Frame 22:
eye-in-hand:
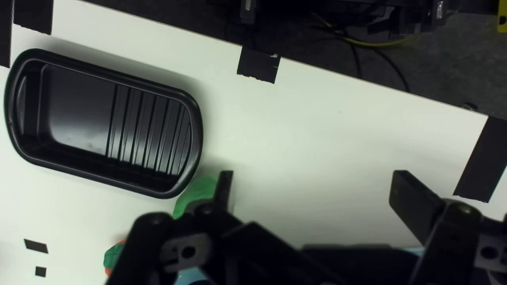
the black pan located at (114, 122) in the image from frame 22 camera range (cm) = 40
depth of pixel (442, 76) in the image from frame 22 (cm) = 111
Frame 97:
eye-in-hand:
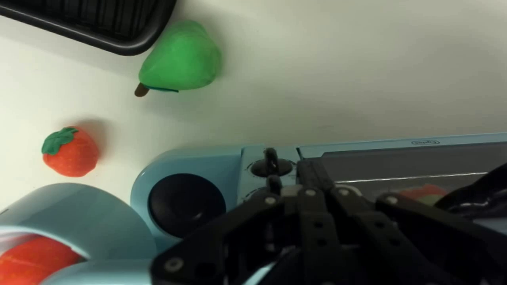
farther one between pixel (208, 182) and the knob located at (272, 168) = pixel (208, 182)
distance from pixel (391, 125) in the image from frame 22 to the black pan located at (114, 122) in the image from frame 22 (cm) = 37
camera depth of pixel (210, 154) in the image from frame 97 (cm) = 30
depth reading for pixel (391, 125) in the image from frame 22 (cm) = 38
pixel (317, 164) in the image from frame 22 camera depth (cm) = 40
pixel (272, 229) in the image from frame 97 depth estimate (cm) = 12
